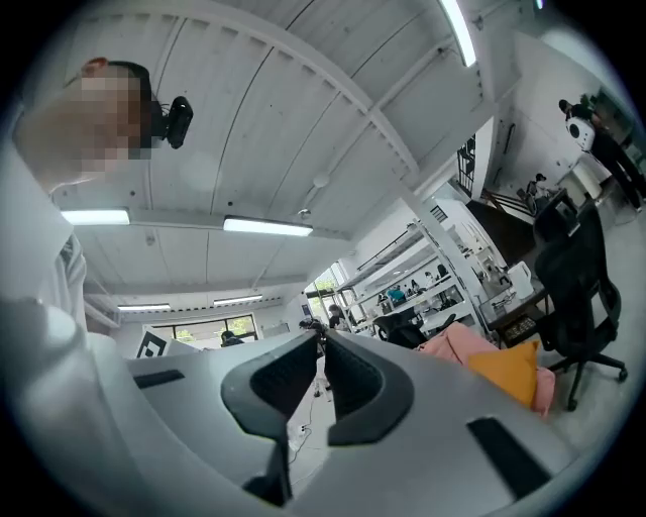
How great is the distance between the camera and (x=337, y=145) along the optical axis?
155.1cm

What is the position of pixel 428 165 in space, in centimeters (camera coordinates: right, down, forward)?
(177.9, -151.6, 208.2)

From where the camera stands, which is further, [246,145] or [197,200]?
[197,200]

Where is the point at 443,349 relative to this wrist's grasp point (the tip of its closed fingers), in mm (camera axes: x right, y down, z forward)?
(750, 546, 602)

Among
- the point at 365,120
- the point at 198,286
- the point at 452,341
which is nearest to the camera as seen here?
the point at 452,341

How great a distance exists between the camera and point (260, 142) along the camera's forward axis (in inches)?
48.03

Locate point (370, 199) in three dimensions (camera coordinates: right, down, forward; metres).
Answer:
(0.861, -1.004, 2.654)

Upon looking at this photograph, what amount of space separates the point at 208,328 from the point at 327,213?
4864mm

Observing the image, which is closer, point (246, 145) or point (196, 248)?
point (246, 145)

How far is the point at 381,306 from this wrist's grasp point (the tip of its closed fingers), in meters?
2.65

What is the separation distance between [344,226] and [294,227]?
142.4 cm

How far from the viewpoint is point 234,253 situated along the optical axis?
8.030 ft

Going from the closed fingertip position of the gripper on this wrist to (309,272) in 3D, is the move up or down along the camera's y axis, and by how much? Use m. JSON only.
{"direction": "down", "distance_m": 0.481}

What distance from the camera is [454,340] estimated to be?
708 millimetres

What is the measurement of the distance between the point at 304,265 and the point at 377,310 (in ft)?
6.93

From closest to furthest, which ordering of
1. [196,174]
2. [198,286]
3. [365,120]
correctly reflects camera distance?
1. [196,174]
2. [365,120]
3. [198,286]

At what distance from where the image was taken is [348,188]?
87.51 inches

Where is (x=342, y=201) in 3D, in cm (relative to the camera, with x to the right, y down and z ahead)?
(30.5, -86.9, 243.7)

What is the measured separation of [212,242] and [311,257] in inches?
87.07

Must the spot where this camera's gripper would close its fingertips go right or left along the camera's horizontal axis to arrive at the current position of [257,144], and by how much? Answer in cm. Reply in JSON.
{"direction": "left", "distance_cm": 63.8}

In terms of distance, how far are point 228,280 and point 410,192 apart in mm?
4045

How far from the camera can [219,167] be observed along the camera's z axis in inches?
48.57

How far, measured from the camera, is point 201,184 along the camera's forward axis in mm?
1275

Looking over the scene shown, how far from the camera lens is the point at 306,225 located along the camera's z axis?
210.4 cm

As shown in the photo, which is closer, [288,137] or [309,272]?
[288,137]

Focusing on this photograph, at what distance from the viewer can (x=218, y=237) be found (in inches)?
78.02

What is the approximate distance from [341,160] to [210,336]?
219.69 inches
